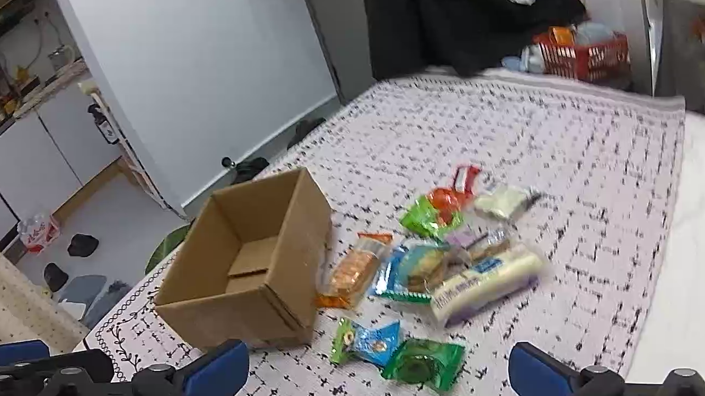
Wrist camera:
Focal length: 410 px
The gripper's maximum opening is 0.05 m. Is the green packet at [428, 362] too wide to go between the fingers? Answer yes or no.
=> No
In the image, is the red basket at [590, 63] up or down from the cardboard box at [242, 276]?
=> Up
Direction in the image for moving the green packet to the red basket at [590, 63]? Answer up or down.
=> Up
